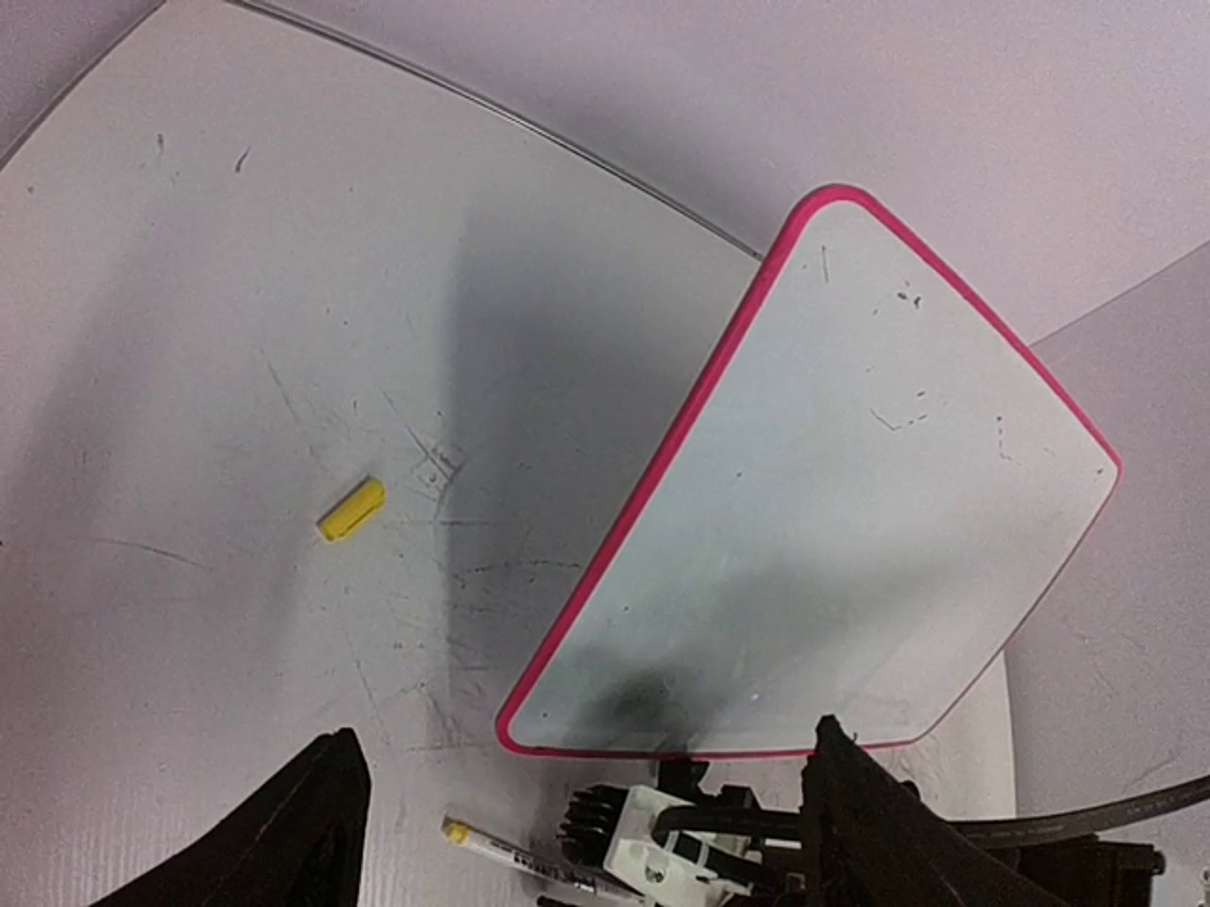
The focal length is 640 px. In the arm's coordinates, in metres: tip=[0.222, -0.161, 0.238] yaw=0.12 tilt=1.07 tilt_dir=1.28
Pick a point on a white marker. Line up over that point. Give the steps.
White marker: at (460, 832)
Where the gripper would land: (299, 741)
Offset right in the image ≈ 0.085 m
Offset up in the image ≈ -0.041 m
Image right, in the arm's axes = (cos(yaw), sin(yaw)) = (cos(0.12), sin(0.12)) = (0.993, 0.120)
Image up, in the arm's axes = (-sin(yaw), cos(yaw)) = (-0.120, 0.993)
Move = offset right × image right + offset up × image up = 0.085 × (0.993, 0.120) + (-0.041) × (-0.120, 0.993) = (0.089, -0.031) m
Target = tip + move = (0.222, -0.161) + (0.089, -0.031) = (0.311, -0.192) m
Length of the move = √(0.089² + (-0.031)²) = 0.094 m
Lined up to begin with (within 0.02 m)? 0.094 ≥ 0.02, so no
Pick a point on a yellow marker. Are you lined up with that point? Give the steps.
Yellow marker: at (363, 501)
Where the gripper would land: (299, 741)
Offset right in the image ≈ 0.018 m
Offset up in the image ≈ 0.130 m
Image right, in the arm's axes = (cos(yaw), sin(yaw)) = (cos(0.12), sin(0.12)) = (0.993, 0.120)
Image up, in the arm's axes = (-sin(yaw), cos(yaw)) = (-0.120, 0.993)
Move = offset right × image right + offset up × image up = 0.018 × (0.993, 0.120) + 0.130 × (-0.120, 0.993) = (0.002, 0.131) m
Target = tip + move = (0.222, -0.161) + (0.002, 0.131) = (0.224, -0.030) m
Length of the move = √(0.002² + 0.131²) = 0.131 m
Lined up (within 0.02 m)? 0.131 ≥ 0.02, so no
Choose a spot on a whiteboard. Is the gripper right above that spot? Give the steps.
Whiteboard: at (876, 480)
Where the gripper would land: (299, 741)
Offset right in the image ≈ 0.200 m
Offset up in the image ≈ 0.119 m
Image right, in the arm's axes = (cos(yaw), sin(yaw)) = (cos(0.12), sin(0.12)) = (0.993, 0.120)
Image up, in the arm's axes = (-sin(yaw), cos(yaw)) = (-0.120, 0.993)
Move = offset right × image right + offset up × image up = 0.200 × (0.993, 0.120) + 0.119 × (-0.120, 0.993) = (0.184, 0.142) m
Target = tip + move = (0.222, -0.161) + (0.184, 0.142) = (0.406, -0.019) m
Length of the move = √(0.184² + 0.142²) = 0.232 m
Lined up (within 0.02 m)? 0.232 ≥ 0.02, so no
